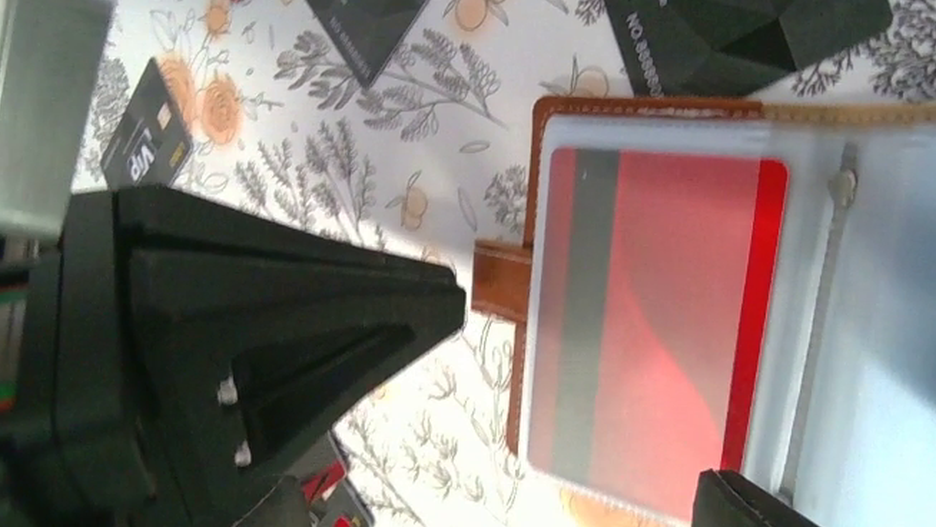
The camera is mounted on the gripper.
- Find the true width of the red card at (663, 222). Roughly is fine.
- 53 millimeters
- Length of the red card at (663, 222)? Roughly is fine.
- 83 millimeters
- From this vantage point, how far off is the red card at (663, 222)? Roughly is fine.
- 134 millimeters
